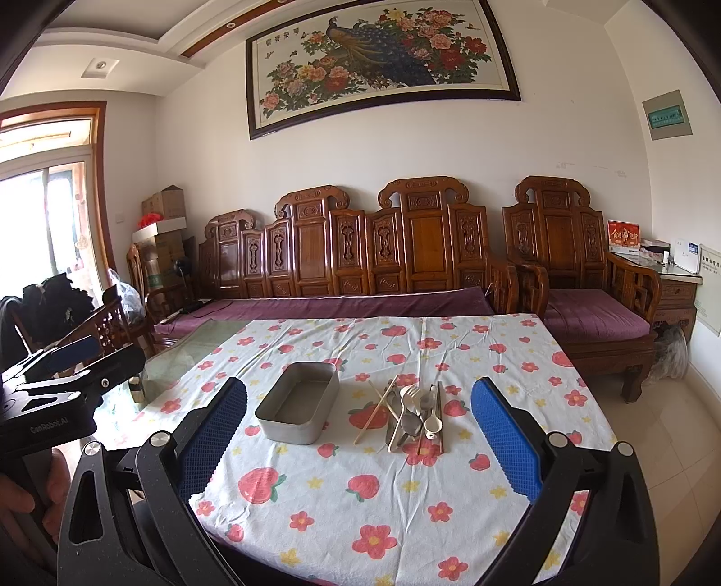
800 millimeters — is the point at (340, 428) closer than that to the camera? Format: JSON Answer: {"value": true}
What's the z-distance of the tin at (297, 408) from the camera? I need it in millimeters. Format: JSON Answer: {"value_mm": 565}
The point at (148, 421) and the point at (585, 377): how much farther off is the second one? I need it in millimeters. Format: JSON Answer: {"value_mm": 321}
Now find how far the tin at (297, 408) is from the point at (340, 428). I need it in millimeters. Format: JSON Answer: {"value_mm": 121}
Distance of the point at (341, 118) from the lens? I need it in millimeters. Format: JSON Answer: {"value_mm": 1460}
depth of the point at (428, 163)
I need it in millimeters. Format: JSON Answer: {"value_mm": 1433}
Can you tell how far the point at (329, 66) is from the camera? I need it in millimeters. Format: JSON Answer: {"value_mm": 1319}
